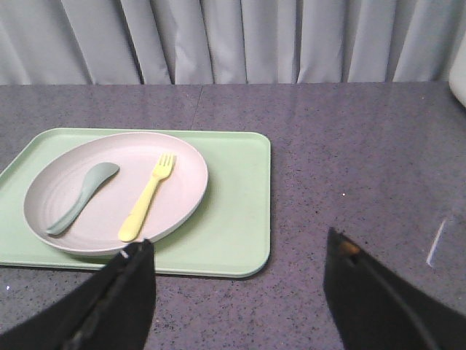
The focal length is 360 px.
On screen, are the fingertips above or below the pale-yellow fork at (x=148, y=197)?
Below.
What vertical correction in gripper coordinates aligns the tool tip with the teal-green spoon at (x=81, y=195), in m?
Down: 0.127 m.
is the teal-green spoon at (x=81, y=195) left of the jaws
Yes.
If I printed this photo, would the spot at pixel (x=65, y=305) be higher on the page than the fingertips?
No.
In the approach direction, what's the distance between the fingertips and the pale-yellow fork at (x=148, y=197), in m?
0.326 m.
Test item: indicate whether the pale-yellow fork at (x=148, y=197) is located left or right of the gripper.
Left.
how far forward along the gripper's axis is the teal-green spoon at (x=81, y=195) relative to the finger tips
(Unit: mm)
322 mm.
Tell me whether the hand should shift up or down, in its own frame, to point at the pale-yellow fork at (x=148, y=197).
Down.
